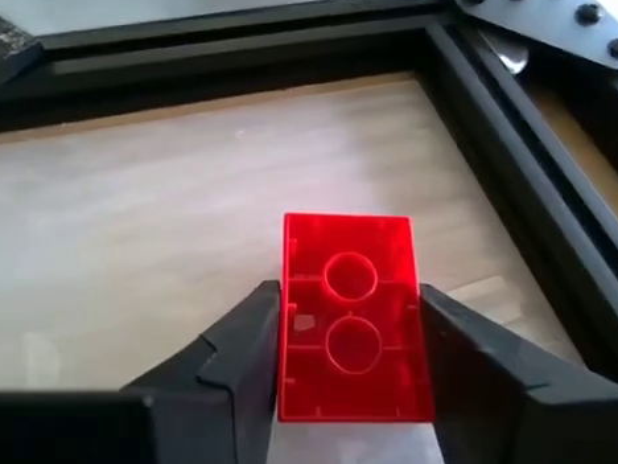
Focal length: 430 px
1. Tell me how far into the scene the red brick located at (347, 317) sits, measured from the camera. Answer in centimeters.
9.7 cm
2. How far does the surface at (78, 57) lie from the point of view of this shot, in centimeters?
14.3 cm
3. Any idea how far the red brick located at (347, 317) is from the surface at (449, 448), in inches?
1.3 in
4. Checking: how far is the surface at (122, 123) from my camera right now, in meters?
0.144 m
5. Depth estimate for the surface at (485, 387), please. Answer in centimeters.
7.3 cm
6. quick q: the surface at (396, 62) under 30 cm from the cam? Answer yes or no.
yes
